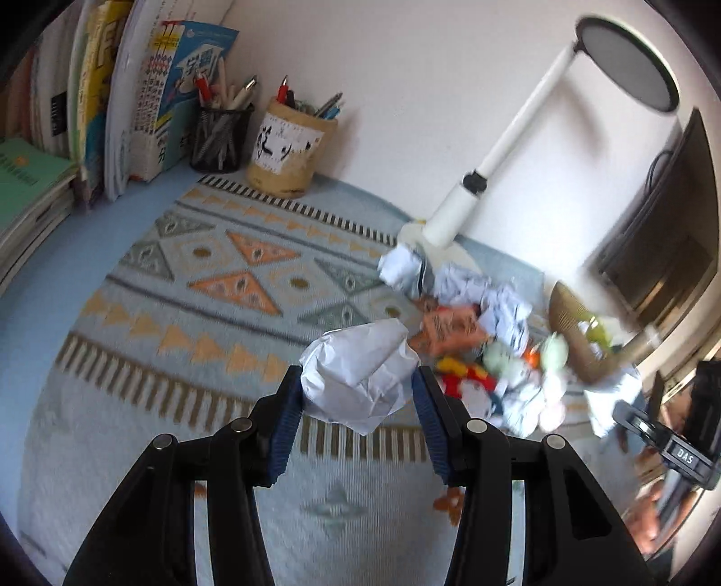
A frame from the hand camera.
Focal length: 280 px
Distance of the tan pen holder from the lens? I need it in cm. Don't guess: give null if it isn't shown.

approximately 29.3 centimetres

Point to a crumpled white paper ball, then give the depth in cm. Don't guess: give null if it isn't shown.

(358, 376), 11.2 centimetres

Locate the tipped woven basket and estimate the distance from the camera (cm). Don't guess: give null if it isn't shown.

(578, 336), 34.8 centimetres

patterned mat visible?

yes

